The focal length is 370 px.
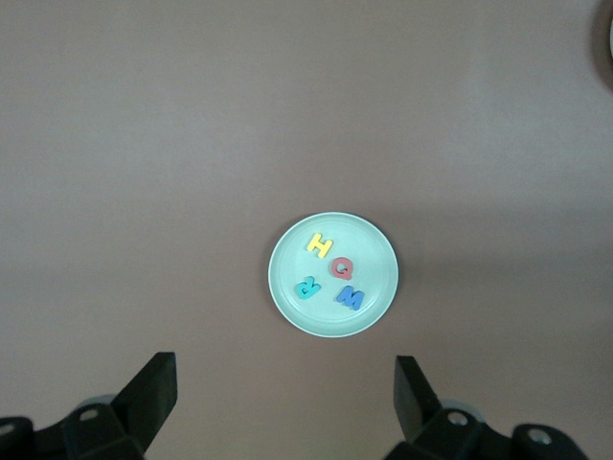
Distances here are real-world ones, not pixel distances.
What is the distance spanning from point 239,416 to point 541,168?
0.64 meters

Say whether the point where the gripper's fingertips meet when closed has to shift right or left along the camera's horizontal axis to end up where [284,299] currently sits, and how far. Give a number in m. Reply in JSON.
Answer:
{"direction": "left", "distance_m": 0.029}

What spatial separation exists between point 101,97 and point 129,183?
133 mm

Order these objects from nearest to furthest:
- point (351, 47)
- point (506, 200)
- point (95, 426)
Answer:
1. point (95, 426)
2. point (351, 47)
3. point (506, 200)

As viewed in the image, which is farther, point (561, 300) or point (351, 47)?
point (561, 300)

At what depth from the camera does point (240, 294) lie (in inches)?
23.72

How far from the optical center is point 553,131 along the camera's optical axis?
563 millimetres

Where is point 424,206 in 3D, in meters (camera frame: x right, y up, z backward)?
(0.180, 0.043, -0.580)

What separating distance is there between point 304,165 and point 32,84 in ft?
1.39

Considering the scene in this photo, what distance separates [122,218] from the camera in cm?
58.2

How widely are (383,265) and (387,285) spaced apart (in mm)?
30

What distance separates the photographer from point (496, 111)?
1.829ft

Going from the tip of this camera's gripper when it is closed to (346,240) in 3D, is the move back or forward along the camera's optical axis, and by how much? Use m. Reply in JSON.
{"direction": "forward", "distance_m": 0.419}

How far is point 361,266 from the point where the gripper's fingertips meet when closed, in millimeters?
436

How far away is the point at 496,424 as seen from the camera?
2.104 feet

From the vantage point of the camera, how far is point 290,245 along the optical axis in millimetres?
581

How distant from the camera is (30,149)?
0.56 m

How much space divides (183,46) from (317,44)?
197mm

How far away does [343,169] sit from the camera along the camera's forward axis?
57.1 cm

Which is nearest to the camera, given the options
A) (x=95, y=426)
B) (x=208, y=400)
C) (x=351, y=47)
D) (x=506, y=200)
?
(x=95, y=426)

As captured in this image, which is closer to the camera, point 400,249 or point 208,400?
point 400,249

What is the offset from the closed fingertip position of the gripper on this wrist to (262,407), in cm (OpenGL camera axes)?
(-7.0, -23.6, -47.1)

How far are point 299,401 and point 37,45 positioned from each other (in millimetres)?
685

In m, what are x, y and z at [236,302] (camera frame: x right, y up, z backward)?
(-0.120, -0.111, -0.605)

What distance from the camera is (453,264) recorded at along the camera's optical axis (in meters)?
0.59

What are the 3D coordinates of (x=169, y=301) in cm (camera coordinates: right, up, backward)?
(-22.9, -11.0, -60.4)
